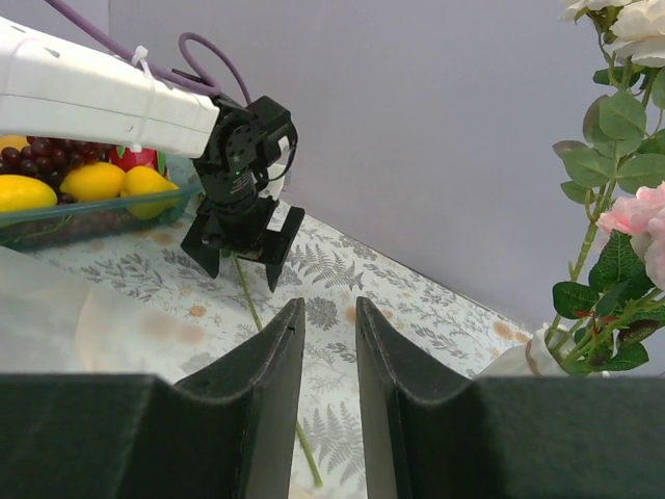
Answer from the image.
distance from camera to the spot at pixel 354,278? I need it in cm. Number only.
70.3
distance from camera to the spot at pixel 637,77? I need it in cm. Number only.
32.0
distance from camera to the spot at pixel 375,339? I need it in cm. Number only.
10.2
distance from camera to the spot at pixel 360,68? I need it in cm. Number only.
64.8
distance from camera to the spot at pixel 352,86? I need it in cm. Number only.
66.6
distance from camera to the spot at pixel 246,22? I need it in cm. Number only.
66.8
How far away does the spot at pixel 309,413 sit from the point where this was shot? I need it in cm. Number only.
49.3
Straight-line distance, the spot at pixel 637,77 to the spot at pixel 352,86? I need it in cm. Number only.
42.6
